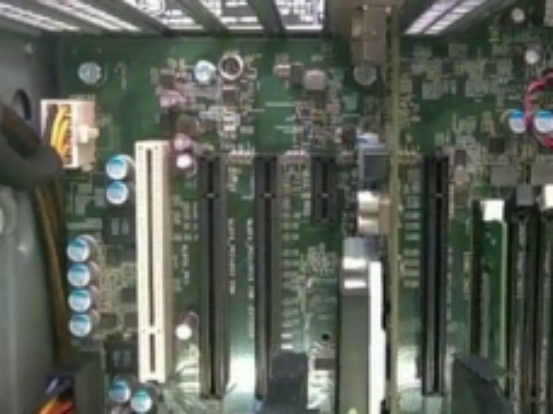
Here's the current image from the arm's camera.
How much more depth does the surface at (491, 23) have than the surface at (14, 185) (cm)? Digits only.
3.9
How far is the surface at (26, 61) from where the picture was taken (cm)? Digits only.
24.4
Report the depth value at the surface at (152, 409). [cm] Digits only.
26.7
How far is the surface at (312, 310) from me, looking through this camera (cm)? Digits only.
26.0
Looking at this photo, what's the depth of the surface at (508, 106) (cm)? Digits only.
24.6
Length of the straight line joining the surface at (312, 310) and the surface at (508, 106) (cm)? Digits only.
10.6
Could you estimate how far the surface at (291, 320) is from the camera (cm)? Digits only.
26.1
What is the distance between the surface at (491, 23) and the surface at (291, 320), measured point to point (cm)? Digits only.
13.4
